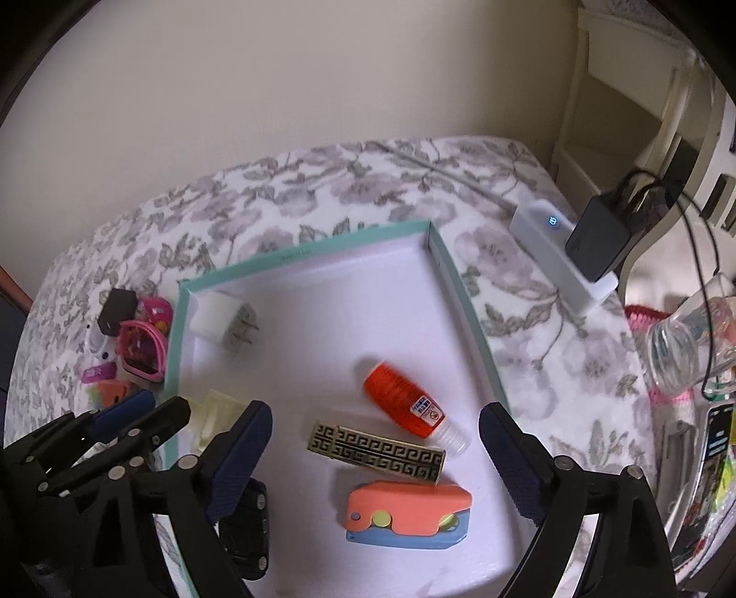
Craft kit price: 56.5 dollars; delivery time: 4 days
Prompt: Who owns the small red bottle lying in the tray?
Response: The photo doesn't show who owns the red bottle, so I can't tell.

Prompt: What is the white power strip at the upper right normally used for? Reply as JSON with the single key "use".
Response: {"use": "supplying electricity to plugged-in devices"}

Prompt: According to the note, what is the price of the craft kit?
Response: 56.5 dollars

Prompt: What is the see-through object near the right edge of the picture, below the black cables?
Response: A clear glass or jar

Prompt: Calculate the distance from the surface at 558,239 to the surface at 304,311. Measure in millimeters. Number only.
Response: 227

